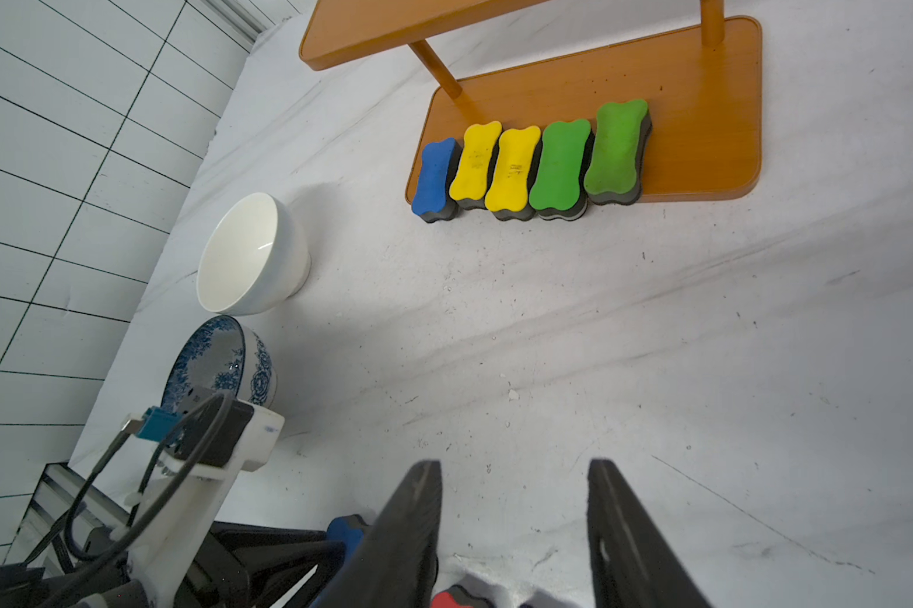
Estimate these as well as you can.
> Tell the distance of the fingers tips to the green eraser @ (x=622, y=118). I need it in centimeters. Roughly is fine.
25 cm
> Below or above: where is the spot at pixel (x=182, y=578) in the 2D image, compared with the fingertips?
below
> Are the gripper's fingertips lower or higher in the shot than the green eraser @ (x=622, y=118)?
lower
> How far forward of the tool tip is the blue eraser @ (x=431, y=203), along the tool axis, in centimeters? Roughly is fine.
26 cm
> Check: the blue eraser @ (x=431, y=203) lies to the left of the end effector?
yep
